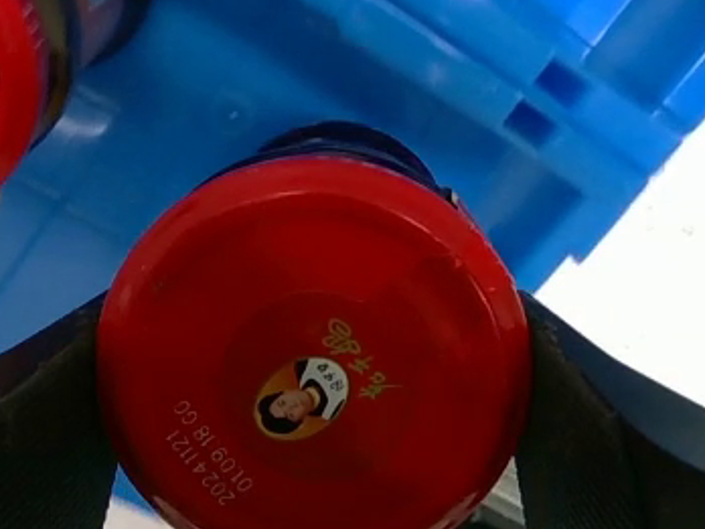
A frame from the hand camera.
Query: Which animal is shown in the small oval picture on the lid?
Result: The small oval picture shows a person, not an animal.
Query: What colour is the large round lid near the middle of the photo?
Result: Red
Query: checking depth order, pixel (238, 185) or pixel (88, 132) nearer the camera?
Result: Pixel (238, 185)
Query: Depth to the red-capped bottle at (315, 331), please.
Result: About 4.7 inches
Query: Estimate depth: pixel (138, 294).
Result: About 4.6 inches
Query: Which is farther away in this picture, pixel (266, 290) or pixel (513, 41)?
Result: Pixel (513, 41)
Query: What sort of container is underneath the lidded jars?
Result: A blue plastic basket
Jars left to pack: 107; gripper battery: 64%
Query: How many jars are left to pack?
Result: There are 107 jars left to pack.
